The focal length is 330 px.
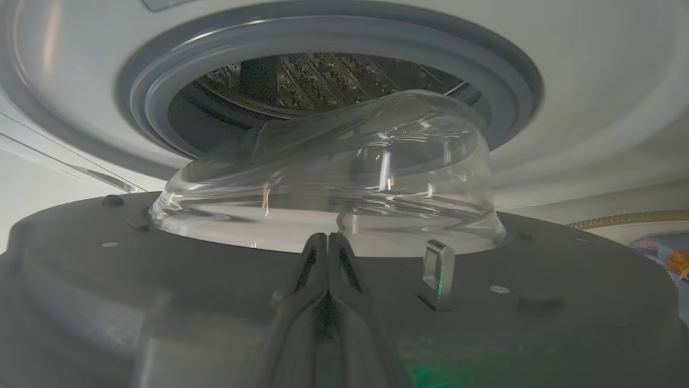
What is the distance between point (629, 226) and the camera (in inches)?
15.05

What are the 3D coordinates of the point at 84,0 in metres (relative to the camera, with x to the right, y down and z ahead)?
(-0.123, -0.092, 0.146)

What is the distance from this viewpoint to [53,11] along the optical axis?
15.2 centimetres

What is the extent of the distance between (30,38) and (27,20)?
15 mm

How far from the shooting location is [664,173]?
1.200 ft

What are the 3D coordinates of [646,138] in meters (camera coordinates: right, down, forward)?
(0.254, -0.047, 0.290)

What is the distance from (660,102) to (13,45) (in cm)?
40.9

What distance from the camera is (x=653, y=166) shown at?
35.1 cm

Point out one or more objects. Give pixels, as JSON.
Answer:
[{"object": "part-open washing machine door", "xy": [127, 322]}]

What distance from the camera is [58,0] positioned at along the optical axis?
146 millimetres

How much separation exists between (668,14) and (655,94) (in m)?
0.094

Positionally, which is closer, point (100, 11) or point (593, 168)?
point (100, 11)

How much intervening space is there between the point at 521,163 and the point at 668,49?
211 millimetres

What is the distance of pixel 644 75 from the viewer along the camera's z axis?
0.670 feet

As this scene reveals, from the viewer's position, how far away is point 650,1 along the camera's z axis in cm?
14.7

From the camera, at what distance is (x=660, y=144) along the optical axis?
299 mm
